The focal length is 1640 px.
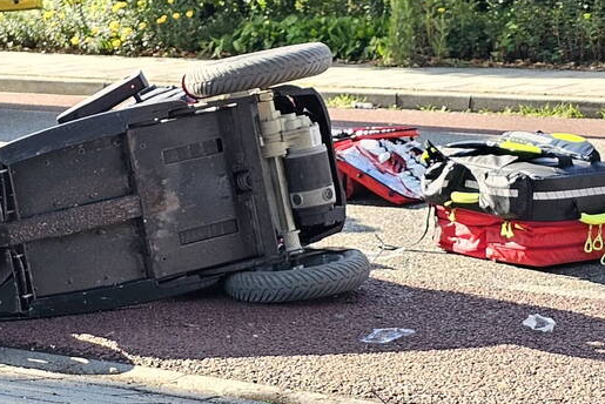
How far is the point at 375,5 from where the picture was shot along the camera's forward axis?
51.8 feet

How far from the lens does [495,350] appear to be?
562 centimetres

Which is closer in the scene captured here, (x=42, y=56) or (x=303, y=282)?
(x=303, y=282)

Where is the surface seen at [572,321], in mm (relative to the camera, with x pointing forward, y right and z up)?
(6001, 972, -430)

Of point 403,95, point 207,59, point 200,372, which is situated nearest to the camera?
point 200,372

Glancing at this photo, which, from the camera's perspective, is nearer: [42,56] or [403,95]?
[403,95]

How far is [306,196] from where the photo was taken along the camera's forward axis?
624 centimetres

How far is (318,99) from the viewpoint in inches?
252

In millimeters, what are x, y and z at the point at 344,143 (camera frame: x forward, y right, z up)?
(8423, 215, 297)

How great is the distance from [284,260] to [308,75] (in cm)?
70

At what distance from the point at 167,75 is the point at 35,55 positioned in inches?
102

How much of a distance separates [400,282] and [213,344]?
120cm

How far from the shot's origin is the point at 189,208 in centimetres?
608

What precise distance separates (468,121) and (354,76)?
7.29 ft

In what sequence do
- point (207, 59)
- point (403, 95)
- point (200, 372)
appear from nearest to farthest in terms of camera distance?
point (200, 372)
point (403, 95)
point (207, 59)

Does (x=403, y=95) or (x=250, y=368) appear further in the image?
(x=403, y=95)

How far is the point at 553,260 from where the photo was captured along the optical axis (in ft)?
22.6

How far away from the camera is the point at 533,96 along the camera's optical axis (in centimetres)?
1246

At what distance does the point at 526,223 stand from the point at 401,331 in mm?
1185

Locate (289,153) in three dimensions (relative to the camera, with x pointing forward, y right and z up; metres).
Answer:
(6.23, -0.05, 0.18)

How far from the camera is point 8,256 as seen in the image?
5916mm

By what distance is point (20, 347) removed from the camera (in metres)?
5.76

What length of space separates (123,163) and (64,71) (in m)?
8.91
